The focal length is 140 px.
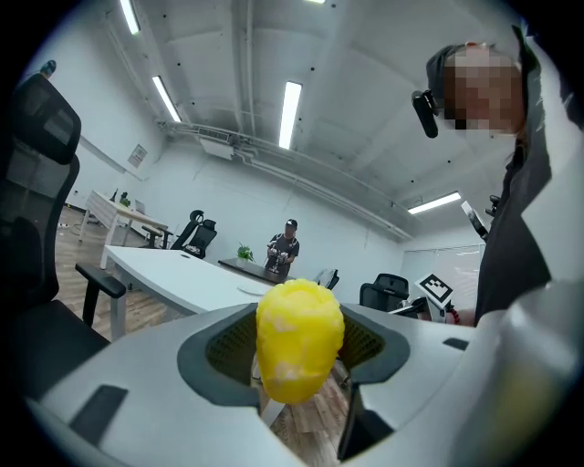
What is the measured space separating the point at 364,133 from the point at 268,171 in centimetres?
231.2

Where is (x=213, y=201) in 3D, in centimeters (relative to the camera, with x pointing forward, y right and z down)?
(326.3, -213.3, -89.1)

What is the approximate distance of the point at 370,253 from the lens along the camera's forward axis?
3779 mm

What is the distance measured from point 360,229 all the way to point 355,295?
1.92 metres

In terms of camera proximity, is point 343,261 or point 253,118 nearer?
point 253,118

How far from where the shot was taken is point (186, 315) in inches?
11.84

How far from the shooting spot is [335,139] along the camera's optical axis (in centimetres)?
275.1

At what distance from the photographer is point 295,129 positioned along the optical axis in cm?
282.7

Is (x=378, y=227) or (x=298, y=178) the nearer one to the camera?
(x=298, y=178)

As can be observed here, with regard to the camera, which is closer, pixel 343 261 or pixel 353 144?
pixel 353 144

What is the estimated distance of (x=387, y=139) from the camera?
7.126 feet

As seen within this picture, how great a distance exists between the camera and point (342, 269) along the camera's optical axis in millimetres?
3561

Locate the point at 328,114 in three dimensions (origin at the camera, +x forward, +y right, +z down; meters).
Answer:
(2.209, 0.686, -2.421)

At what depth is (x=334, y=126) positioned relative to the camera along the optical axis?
95.94 inches

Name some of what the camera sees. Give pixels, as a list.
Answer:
- corn cob (298, 339)

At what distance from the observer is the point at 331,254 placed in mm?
3574

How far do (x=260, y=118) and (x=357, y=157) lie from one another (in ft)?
8.14

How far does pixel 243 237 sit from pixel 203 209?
1340mm
